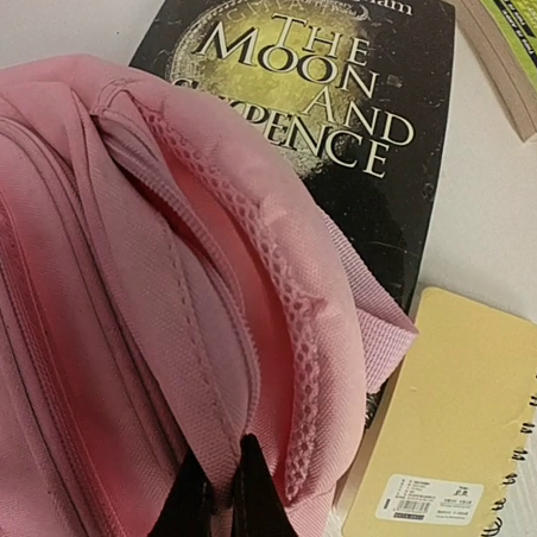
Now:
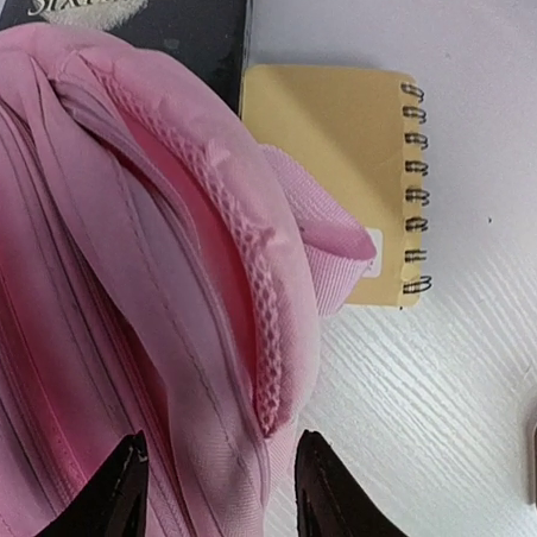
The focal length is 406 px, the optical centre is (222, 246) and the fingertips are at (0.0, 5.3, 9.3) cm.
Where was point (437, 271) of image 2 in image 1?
[507, 518]
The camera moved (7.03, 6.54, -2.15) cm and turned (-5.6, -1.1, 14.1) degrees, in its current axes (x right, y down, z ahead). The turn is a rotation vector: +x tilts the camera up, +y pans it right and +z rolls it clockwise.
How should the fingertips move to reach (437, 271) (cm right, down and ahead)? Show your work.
Match in image 1: (507, 518)
Lens distortion: too large to triangulate
Depth by eye ≈ 16.4 cm
Right of the camera ≈ 9.6 cm
Down from the camera ≈ 1.1 cm
Offset = (right, down, depth) - fingertips = (9.6, 1.1, 16.4) - (0.0, 5.3, 9.3) = (9.6, -4.2, 7.1) cm
Would the fingertips close on that exact spot? no
